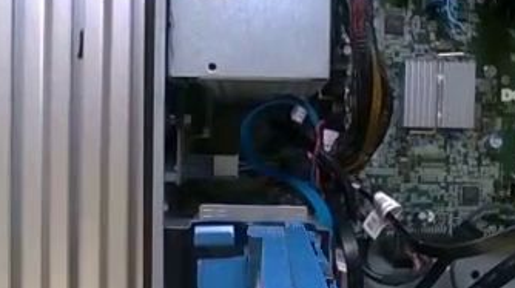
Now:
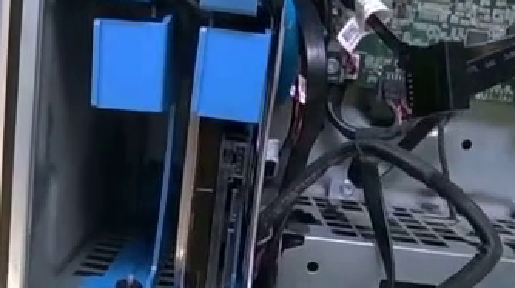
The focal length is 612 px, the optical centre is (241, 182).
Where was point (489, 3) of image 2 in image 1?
[476, 163]
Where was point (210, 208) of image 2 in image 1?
out of view
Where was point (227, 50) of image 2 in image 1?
hidden
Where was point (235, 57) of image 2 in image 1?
hidden
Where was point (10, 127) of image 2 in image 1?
out of view
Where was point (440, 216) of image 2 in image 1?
out of view
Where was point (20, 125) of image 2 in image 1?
out of view
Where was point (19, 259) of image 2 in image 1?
out of view
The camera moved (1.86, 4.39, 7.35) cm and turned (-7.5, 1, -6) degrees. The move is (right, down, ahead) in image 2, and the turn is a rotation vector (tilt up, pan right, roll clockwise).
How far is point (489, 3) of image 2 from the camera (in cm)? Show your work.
Match in image 1: (476, 163)
Lens distortion: small
With the camera's turn undone = (476, 163) rotated by (7.5, -1, 6) degrees = (471, 107)
Disparity in y = 107 - 3 = 104 px
Pixels from centre = 107 - 182 = -75 px
Depth = (focal length * move down - pixels from centre * move ahead) / disparity = (612 * 4.39 - (-75) * 7.35) / 104 = (2686.68 - (-551.25)) / 104 = 3237.93 / 104 = 31.1 cm
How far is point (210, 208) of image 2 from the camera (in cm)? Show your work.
Match in image 1: out of view, so can't triangulate
Depth by eye: about 19.2 cm
